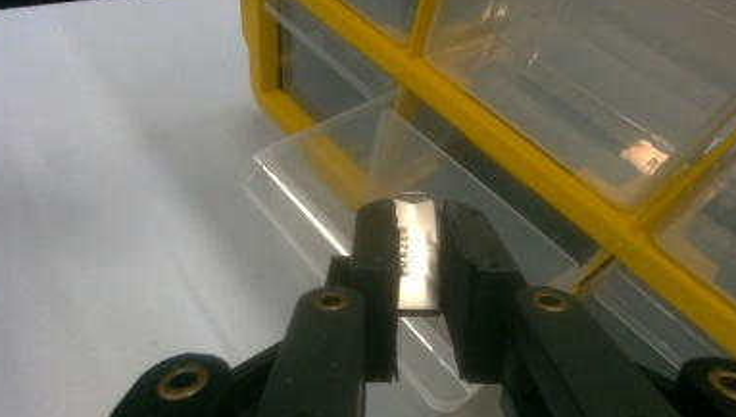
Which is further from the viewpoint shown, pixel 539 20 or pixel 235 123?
pixel 235 123

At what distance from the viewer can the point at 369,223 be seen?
9.0 centimetres

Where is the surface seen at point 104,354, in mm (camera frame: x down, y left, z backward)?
(72, 129, -208)

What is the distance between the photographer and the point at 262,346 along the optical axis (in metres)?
0.22

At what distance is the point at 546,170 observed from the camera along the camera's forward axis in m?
0.16

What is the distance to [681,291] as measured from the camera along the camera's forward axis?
0.14 m

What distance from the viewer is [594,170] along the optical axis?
0.514ft

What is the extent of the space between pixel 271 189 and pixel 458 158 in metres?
0.09

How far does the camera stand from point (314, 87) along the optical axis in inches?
11.03

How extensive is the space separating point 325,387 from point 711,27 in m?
0.14

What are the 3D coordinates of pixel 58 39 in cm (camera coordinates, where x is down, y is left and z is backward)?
(-13.9, 25.4, -34.7)

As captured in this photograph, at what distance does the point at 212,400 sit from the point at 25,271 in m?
0.24

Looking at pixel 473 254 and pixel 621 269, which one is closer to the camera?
pixel 473 254

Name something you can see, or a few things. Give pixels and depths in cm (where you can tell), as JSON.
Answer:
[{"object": "open drawer", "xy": [308, 171]}, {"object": "small flat metal blade", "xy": [417, 264], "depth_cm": 9.2}]

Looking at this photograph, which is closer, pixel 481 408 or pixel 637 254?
pixel 637 254

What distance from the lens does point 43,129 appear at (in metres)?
0.29

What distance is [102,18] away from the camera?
0.38 meters

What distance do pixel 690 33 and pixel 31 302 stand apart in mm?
301
